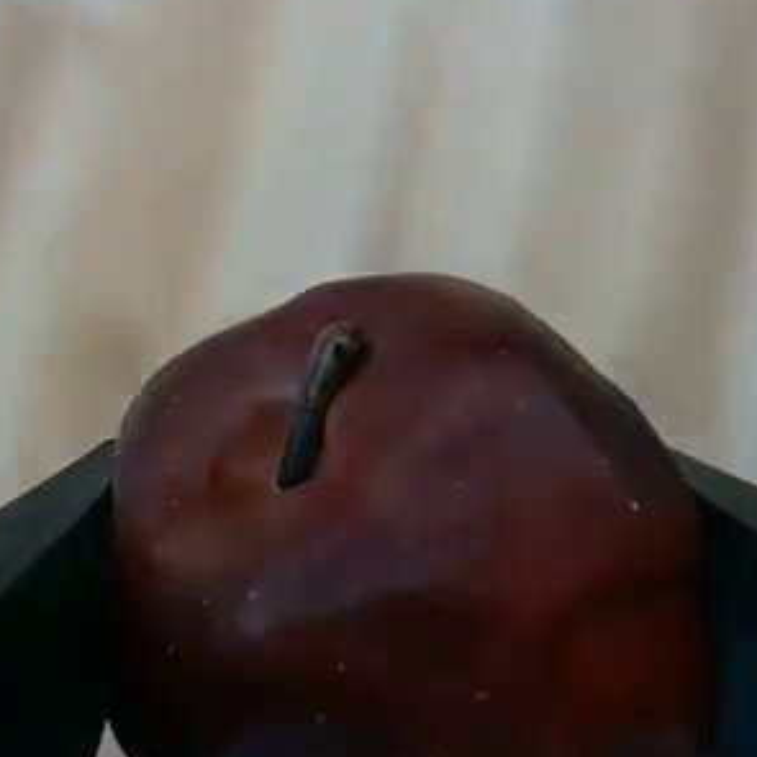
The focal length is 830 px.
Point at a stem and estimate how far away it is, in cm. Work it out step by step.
Position in the image: (311, 401)
Edges: (280, 485), (348, 328)
Size in pixels = sqrt((348 - 280)**2 + (485 - 328)**2) = 171 px
Real size ~ 1.6 cm
Depth = focal length * real size / size in pixels = 830 * 1.6 / 171 = 7.8 cm
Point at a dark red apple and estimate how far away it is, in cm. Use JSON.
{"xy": [396, 529], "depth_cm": 7.4}
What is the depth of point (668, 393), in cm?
27.2
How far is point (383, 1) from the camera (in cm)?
26.5
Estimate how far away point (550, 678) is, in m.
0.073
